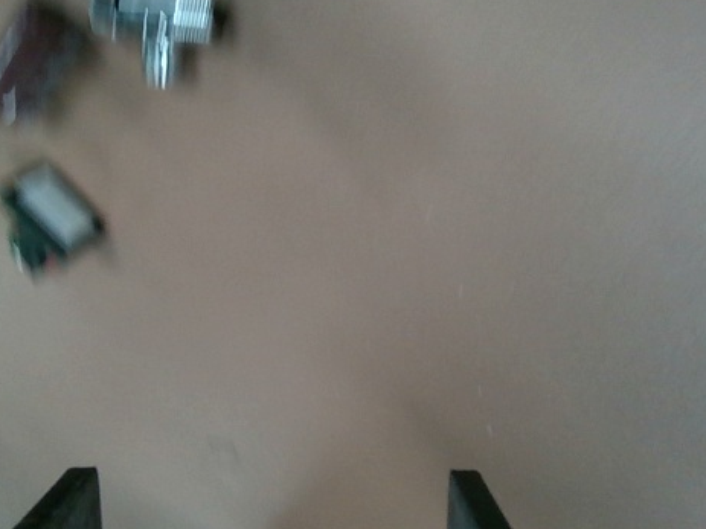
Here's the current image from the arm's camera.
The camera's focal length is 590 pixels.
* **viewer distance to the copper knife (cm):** No copper knife in this image
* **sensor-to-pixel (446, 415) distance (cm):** 32
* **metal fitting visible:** Yep
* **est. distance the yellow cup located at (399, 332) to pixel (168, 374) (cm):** No yellow cup in this image
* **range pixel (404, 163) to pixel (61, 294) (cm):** 24
